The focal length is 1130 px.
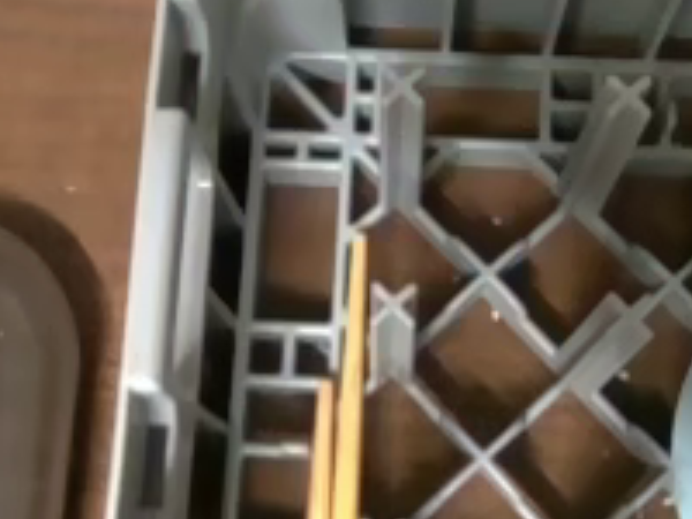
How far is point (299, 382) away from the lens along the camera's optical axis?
325mm

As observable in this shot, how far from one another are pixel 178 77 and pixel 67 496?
138 millimetres

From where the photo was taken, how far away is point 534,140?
1.150ft

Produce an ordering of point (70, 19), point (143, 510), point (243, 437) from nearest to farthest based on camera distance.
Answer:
point (143, 510), point (243, 437), point (70, 19)

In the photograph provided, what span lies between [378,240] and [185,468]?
10.6cm

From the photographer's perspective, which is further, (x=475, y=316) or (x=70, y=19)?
(x=70, y=19)

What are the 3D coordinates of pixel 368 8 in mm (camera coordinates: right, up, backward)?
(7, 74, -335)

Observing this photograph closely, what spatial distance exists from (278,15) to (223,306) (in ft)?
0.284

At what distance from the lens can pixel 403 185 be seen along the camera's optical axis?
12.49 inches

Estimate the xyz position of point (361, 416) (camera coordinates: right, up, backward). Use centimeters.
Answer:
(0.4, -4.5, -31.9)

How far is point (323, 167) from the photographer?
13.53 inches

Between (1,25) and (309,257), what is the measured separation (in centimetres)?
13.6

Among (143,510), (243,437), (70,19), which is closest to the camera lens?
(143,510)

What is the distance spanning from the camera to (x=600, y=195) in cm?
32.0

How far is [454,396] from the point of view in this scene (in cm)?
33.4

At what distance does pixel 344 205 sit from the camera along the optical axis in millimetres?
340

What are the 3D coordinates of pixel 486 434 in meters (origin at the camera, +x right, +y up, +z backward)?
(0.041, -0.052, -0.331)

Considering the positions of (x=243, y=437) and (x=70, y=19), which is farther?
(x=70, y=19)

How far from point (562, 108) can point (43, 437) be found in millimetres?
187

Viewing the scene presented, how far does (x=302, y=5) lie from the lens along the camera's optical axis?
32.8cm

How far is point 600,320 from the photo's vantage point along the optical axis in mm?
331

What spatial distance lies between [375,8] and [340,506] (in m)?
0.145
